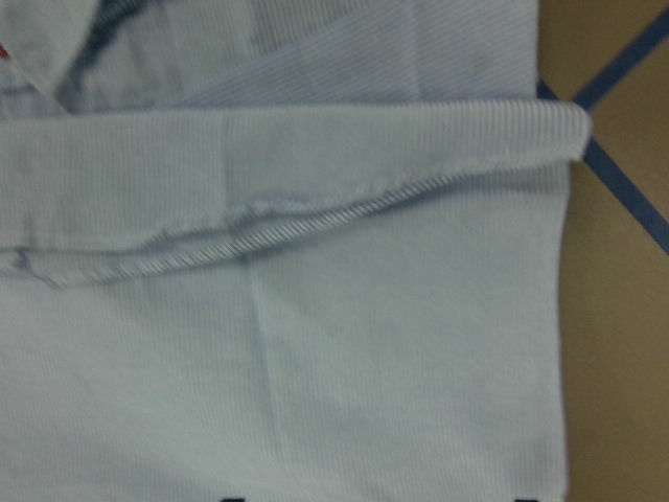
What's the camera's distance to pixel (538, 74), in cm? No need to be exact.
Its depth is about 22 cm.

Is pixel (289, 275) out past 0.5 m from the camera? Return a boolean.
False

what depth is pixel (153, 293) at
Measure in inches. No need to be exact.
The depth is 10 in.

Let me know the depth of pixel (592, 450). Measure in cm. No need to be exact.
That's 26 cm.

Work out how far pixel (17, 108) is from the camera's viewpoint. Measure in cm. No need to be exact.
25 cm, roughly.

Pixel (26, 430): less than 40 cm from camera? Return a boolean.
True

